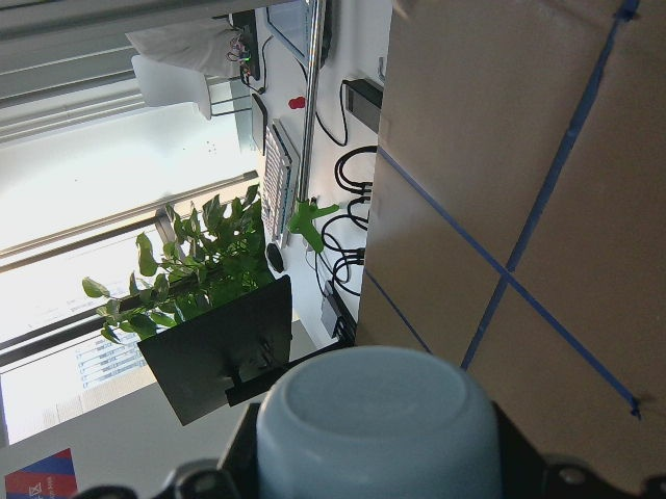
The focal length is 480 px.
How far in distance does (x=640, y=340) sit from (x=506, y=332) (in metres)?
0.157

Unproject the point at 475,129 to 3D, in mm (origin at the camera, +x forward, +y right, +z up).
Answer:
(450, 130, 112)

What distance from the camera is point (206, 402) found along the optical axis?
118.0 centimetres

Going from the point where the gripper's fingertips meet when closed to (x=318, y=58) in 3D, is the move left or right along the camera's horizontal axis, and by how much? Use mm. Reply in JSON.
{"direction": "left", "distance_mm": 36}

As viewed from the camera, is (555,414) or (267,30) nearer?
(555,414)

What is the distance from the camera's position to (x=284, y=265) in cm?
154.2

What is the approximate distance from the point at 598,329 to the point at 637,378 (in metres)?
0.047

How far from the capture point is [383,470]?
3.82 inches

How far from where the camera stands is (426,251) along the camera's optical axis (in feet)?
1.986

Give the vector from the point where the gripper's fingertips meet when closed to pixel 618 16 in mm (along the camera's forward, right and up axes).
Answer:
(140, 165, 204)

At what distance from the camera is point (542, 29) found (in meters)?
0.351

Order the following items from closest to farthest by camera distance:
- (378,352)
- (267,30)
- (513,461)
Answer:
(513,461), (378,352), (267,30)

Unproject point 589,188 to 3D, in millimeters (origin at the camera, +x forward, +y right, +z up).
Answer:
(364, 191, 46)

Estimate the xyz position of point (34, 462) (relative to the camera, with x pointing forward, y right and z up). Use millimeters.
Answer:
(2303, -1439, -1020)

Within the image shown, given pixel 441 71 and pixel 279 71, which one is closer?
pixel 441 71

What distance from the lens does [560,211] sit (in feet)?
1.297

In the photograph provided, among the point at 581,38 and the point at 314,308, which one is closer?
the point at 581,38

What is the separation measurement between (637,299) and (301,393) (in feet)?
1.095

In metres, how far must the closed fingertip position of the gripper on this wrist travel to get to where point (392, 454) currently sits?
0.062

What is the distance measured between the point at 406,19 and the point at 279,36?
46.3 cm

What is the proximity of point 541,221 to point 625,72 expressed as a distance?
142 millimetres

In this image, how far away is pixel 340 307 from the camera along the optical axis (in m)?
1.160

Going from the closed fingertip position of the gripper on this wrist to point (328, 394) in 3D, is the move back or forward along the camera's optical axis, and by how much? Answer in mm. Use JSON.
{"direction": "back", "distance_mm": 38}

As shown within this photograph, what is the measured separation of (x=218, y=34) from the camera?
138.8 centimetres

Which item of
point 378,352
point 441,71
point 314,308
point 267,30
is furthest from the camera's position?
point 314,308

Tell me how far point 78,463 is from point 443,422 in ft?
8.934

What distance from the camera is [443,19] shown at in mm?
434
